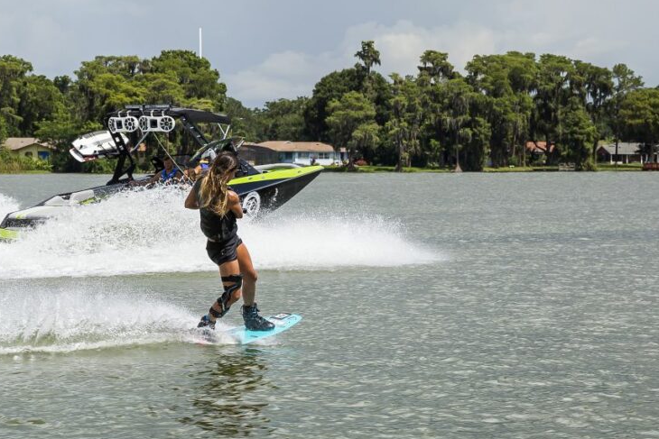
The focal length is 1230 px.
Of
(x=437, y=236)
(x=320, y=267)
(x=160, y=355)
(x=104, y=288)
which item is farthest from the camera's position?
(x=437, y=236)

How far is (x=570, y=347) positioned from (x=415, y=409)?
449 centimetres

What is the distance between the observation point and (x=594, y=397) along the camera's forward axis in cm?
1182

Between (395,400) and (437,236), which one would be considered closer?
(395,400)

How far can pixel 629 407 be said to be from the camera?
11310 millimetres

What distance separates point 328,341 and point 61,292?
18.6 ft

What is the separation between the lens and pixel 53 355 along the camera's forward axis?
13583 millimetres

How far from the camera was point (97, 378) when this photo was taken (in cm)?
1221

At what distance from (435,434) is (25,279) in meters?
13.2

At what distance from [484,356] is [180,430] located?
5.11 metres

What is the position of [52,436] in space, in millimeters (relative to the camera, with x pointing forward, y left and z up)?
(9567, 2177, -1720)

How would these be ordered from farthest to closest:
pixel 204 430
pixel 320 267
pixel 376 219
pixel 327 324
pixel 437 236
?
pixel 376 219 → pixel 437 236 → pixel 320 267 → pixel 327 324 → pixel 204 430

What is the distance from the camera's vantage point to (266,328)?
14798mm

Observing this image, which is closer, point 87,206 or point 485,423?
point 485,423

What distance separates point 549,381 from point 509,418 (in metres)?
2.00

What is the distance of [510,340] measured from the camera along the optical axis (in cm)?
1542

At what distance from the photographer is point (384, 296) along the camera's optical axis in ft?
65.3

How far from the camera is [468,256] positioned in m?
29.2

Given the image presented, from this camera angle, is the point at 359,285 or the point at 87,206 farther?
the point at 87,206

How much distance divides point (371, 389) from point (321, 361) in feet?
5.60

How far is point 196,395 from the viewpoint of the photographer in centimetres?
1141

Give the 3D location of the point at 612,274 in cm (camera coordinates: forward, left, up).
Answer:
(2533, -558, -109)

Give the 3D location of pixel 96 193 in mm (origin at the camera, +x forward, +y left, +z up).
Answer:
(26715, 5112, 573)
